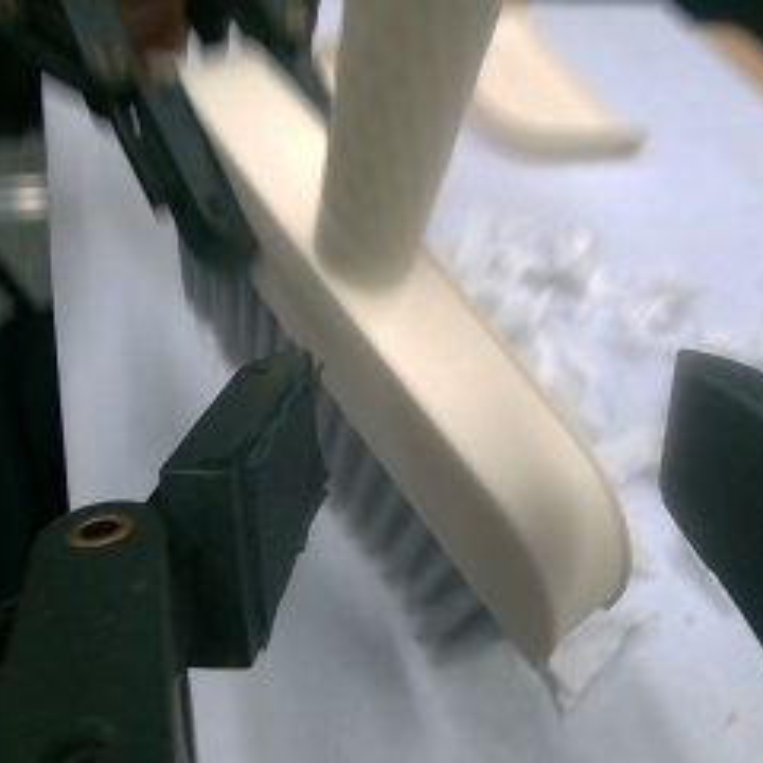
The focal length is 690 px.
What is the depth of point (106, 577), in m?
0.06
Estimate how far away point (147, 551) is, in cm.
6.4
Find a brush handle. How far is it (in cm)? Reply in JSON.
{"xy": [411, 39], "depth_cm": 8.4}
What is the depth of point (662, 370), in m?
0.32
